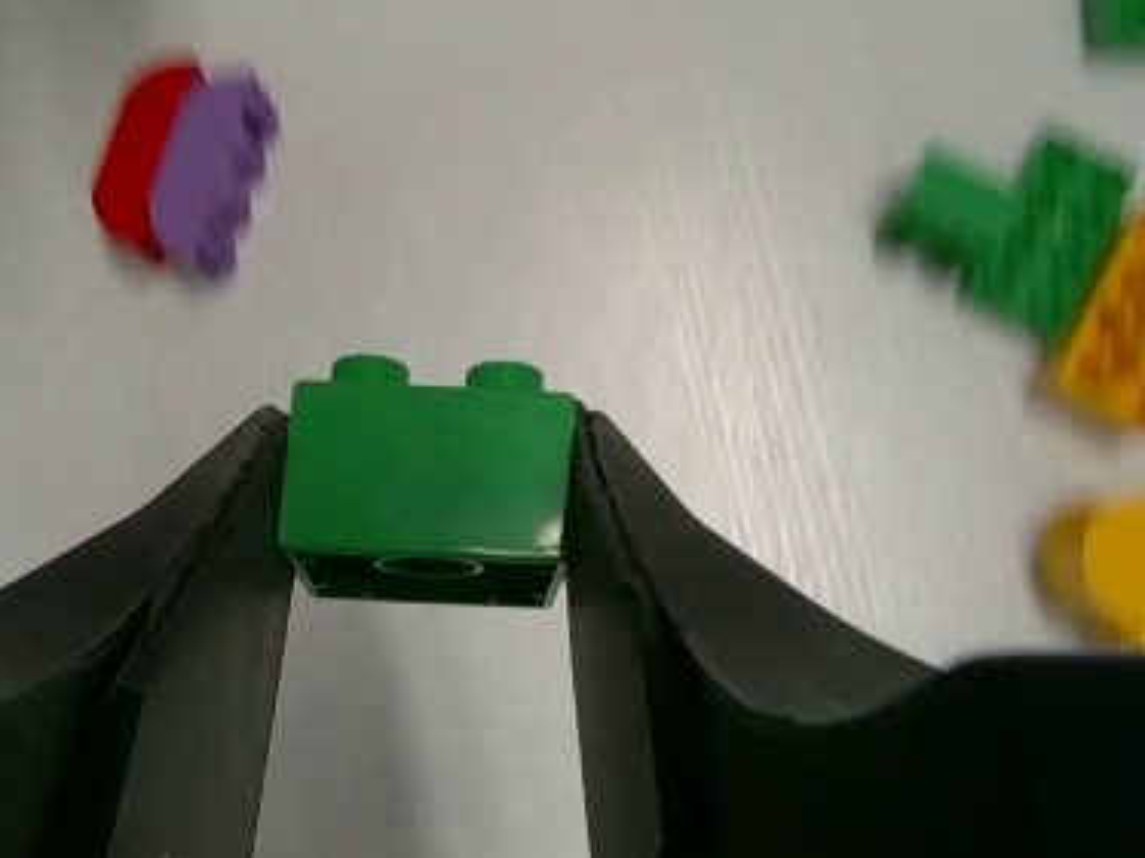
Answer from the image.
the purple lego at 228,121, width -> Side to side, the width of the purple lego at 228,121 is about 3.1 cm.
Pick the nearer of the purple lego at 228,121 and the green lego at 427,488. -> Between the purple lego at 228,121 and the green lego at 427,488, the lens is nearest to the green lego.
How much distance lies between the green lego at 427,488 and the purple lego at 228,121, point to point? -> The direct distance between the green lego at 427,488 and the purple lego at 228,121 works out to 26.2 cm.
